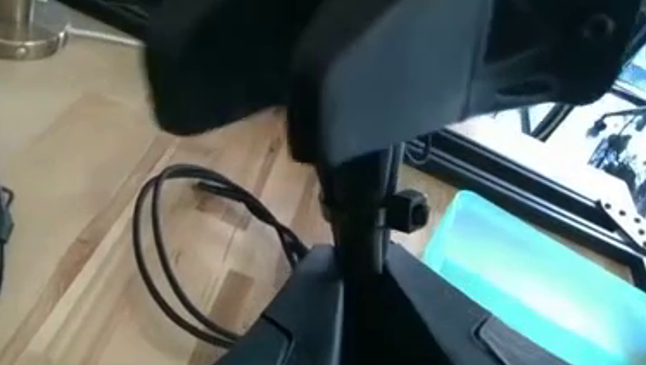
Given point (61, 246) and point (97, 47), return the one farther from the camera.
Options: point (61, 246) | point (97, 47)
point (97, 47)
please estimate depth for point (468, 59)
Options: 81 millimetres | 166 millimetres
81 millimetres
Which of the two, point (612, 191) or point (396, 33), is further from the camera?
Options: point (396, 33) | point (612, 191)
point (612, 191)
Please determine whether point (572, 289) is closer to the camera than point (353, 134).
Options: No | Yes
No
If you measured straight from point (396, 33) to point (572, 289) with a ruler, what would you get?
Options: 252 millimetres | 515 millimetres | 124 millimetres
515 millimetres
